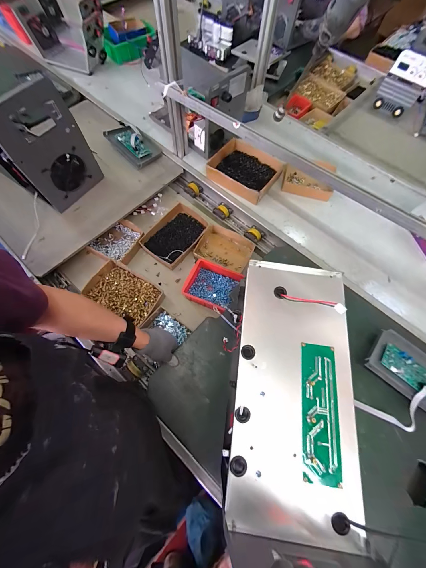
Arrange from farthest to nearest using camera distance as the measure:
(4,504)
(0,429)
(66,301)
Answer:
(66,301) > (0,429) > (4,504)

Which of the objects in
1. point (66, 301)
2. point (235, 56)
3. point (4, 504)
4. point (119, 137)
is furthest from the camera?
point (235, 56)

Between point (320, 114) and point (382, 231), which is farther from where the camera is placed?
point (320, 114)

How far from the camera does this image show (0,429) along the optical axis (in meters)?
0.179

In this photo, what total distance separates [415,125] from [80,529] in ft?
5.236

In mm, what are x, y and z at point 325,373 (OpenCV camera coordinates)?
(198, 158, 404)

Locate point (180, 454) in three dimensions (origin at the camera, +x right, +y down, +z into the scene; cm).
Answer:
(-7.3, 38.4, 51.4)

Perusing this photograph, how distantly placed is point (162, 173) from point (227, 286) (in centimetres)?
48.6

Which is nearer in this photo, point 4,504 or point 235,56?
point 4,504

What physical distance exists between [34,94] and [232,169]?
574 mm

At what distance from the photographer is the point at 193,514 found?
84.3cm

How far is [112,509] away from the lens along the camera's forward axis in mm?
244

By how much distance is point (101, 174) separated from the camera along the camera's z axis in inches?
31.62

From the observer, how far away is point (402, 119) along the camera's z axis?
1023 mm

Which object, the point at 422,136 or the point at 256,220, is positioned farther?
the point at 422,136

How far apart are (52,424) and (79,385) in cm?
5.3

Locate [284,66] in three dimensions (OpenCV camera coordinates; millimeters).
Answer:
(362, -1099, 1152)

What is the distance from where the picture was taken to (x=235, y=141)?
85.3cm

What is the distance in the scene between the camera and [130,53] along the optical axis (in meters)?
1.066

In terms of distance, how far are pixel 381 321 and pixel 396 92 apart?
102.8 centimetres

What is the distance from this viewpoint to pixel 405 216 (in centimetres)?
44.6

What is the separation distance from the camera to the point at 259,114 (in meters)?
0.982

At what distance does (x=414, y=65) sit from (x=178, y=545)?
202.1 centimetres
